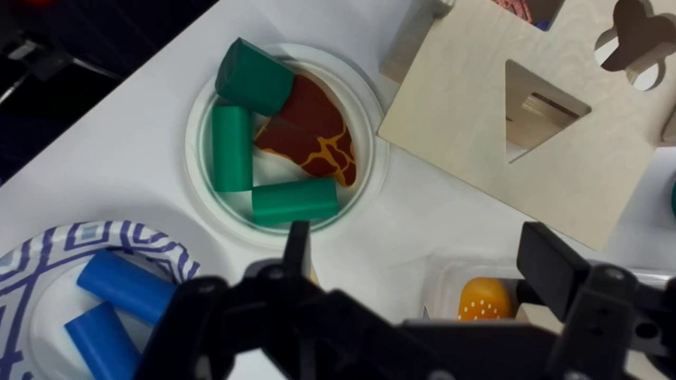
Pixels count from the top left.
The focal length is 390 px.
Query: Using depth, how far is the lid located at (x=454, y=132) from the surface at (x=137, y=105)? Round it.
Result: Around 23 cm, point to point.
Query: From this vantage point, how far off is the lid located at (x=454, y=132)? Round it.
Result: 19 cm from the camera.
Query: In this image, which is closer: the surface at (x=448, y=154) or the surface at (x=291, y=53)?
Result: The surface at (x=448, y=154) is closer.
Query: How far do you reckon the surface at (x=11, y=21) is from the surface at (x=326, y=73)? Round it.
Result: About 18 cm.
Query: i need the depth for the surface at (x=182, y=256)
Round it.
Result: It's 27 cm away.
